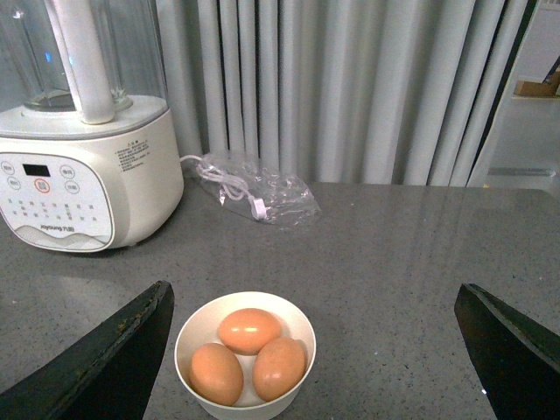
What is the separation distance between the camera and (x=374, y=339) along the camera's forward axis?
0.355 meters

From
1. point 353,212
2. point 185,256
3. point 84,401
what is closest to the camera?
point 84,401

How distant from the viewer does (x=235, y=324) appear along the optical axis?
32.2 centimetres

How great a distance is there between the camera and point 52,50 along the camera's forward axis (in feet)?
1.289

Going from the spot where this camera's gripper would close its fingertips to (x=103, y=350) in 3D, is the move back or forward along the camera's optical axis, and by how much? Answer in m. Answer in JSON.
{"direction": "back", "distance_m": 0.031}

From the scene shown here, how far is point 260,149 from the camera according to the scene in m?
0.670

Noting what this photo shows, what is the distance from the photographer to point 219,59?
0.571 meters

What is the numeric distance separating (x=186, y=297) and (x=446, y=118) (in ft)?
1.752

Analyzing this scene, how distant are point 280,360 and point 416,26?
52.6cm

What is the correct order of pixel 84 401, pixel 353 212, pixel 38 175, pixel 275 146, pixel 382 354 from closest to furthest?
pixel 84 401 → pixel 382 354 → pixel 38 175 → pixel 353 212 → pixel 275 146

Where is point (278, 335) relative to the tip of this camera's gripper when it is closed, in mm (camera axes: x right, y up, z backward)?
(-10, -91, -225)

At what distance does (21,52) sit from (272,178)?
37.4cm

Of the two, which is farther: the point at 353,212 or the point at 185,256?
the point at 353,212

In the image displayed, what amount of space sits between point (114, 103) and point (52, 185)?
11.8 centimetres

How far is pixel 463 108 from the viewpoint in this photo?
1.962 ft

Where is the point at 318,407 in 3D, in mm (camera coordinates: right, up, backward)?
(33, -164, -294)

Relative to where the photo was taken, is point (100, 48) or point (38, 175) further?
point (38, 175)

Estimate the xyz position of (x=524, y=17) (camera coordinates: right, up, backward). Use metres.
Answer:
(0.367, 0.297, -0.521)

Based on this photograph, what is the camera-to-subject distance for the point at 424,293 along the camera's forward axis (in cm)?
41.5

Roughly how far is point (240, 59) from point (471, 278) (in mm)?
478

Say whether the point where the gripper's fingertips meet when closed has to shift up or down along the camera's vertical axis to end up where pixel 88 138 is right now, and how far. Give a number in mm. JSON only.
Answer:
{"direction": "up", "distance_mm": 106}

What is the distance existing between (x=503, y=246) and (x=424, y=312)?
21.1 centimetres

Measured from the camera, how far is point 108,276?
437 mm

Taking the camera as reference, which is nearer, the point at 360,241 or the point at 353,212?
the point at 360,241

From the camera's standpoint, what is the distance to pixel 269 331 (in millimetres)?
319

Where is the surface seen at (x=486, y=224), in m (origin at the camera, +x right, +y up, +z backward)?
(0.329, -0.016, -0.554)

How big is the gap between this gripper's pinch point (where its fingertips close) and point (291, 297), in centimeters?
31.6
